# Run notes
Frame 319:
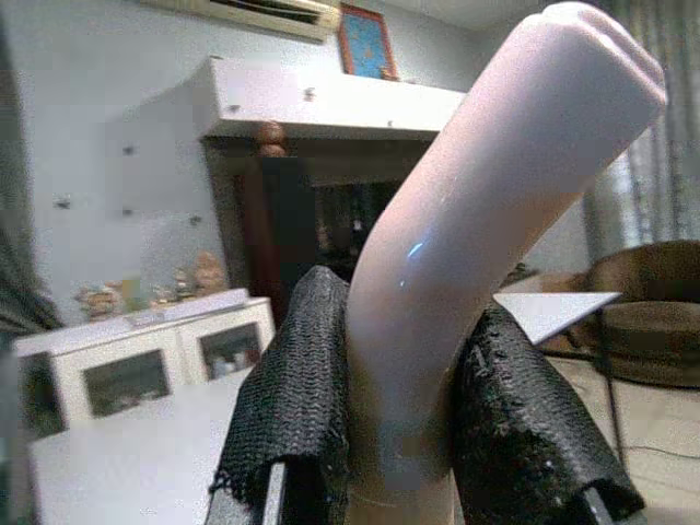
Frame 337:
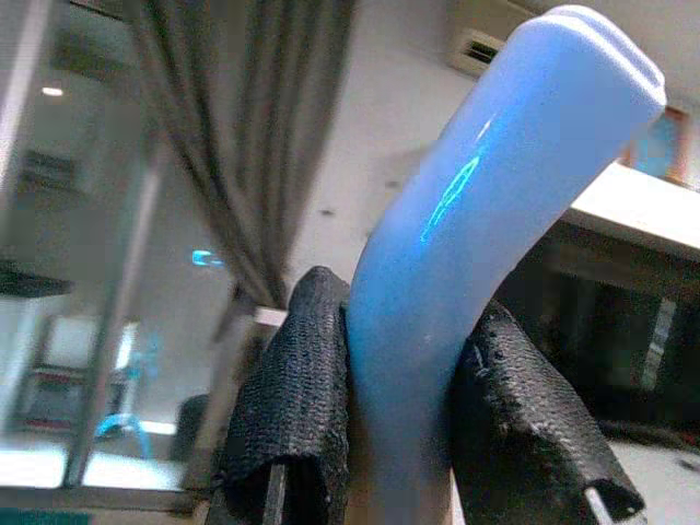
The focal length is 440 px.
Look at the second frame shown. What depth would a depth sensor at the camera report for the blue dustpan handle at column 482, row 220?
6.7cm
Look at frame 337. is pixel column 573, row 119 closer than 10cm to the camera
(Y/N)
Y
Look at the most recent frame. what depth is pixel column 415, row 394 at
7.3cm
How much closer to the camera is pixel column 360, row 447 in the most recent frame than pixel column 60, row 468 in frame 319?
75.9cm
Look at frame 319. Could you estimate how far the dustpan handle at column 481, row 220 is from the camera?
6.5cm
